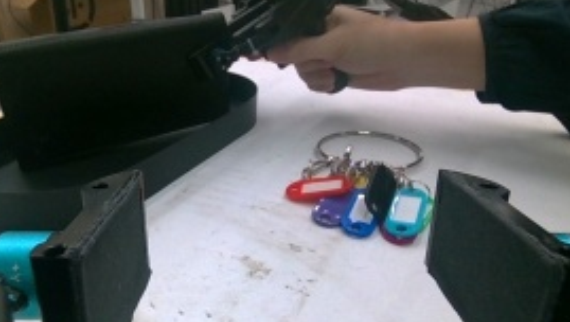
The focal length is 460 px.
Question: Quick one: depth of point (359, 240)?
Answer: The depth is 28.8 cm.

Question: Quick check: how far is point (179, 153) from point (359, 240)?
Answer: That's roughly 14.8 cm.

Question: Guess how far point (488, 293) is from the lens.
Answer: About 8.9 cm from the camera.

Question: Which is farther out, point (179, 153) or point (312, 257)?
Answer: I think point (179, 153).

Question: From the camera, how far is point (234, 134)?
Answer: The depth is 41.2 cm.

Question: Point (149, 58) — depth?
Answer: The camera is 37.0 cm from point (149, 58).

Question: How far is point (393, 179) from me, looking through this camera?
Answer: 32.3 cm from the camera.

